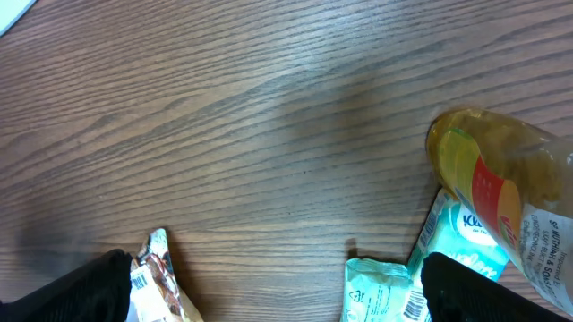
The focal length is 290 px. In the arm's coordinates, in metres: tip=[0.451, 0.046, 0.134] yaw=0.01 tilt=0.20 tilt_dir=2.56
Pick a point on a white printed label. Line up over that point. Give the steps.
White printed label: at (546, 244)
Spot straight below the gripper: (315, 150)
Gap right in the picture ≈ 0.082 m
Gap up in the picture ≈ 0.009 m (measured parallel to the ground, though from here the point appears below the landing spot)
Picture right, in the arm's axes = (cos(yaw), sin(yaw)) = (cos(0.01), sin(0.01)) = (1.000, 0.010)
Picture up, in the arm's axes = (-sin(yaw), cos(yaw)) = (-0.010, 1.000)
Move = gap right × picture right + gap up × picture up = 0.082 × (1.000, 0.010) + 0.009 × (-0.010, 1.000) = (0.082, 0.010) m
Goal = tip + move = (0.451, 0.046) + (0.082, 0.010) = (0.533, 0.056) m
Length of the move = √(0.082² + 0.010²) = 0.083 m
Lined up to begin with (within 0.02 m)? 0.083 ≥ 0.02, so no
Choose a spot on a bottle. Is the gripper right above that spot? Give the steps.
Bottle: at (502, 162)
Spot straight below the gripper: (315, 150)
Gap right in the picture ≈ 0.085 m
Gap up in the picture ≈ 0.024 m (measured parallel to the ground, though from here the point appears below the landing spot)
Picture right, in the arm's axes = (cos(yaw), sin(yaw)) = (cos(0.01), sin(0.01)) = (1.000, 0.010)
Picture up, in the arm's axes = (-sin(yaw), cos(yaw)) = (-0.010, 1.000)
Move = gap right × picture right + gap up × picture up = 0.085 × (1.000, 0.010) + 0.024 × (-0.010, 1.000) = (0.085, 0.025) m
Goal = tip + move = (0.451, 0.046) + (0.085, 0.025) = (0.536, 0.071) m
Length of the move = √(0.085² + 0.025²) = 0.089 m
Lined up (within 0.02 m)? 0.089 ≥ 0.02, so no
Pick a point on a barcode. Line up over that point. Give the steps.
Barcode: at (416, 302)
Spot straight below the gripper: (315, 150)
Gap right in the picture ≈ 0.085 m
Gap up in the picture ≈ -0.111 m
Picture right, in the arm's axes = (cos(yaw), sin(yaw)) = (cos(0.01), sin(0.01)) = (1.000, 0.010)
Picture up, in the arm's axes = (-sin(yaw), cos(yaw)) = (-0.010, 1.000)
Move = gap right × picture right + gap up × picture up = 0.085 × (1.000, 0.010) + (-0.111) × (-0.010, 1.000) = (0.086, -0.110) m
Goal = tip + move = (0.451, 0.046) + (0.086, -0.110) = (0.537, -0.064) m
Length of the move = √(0.086² + (-0.110)²) = 0.140 m
Lined up to begin with (within 0.02 m)? 0.140 ≥ 0.02, so no
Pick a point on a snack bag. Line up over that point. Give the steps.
Snack bag: at (159, 300)
Spot straight below the gripper: (315, 150)
Gap right in the picture ≈ -0.127 m
Gap up in the picture ≈ -0.133 m
Picture right, in the arm's axes = (cos(yaw), sin(yaw)) = (cos(0.01), sin(0.01)) = (1.000, 0.010)
Picture up, in the arm's axes = (-sin(yaw), cos(yaw)) = (-0.010, 1.000)
Move = gap right × picture right + gap up × picture up = -0.127 × (1.000, 0.010) + (-0.133) × (-0.010, 1.000) = (-0.126, -0.134) m
Goal = tip + move = (0.451, 0.046) + (-0.126, -0.134) = (0.325, -0.088) m
Length of the move = √((-0.126)² + (-0.134)²) = 0.184 m
Lined up to begin with (within 0.02 m)? 0.184 ≥ 0.02, so no
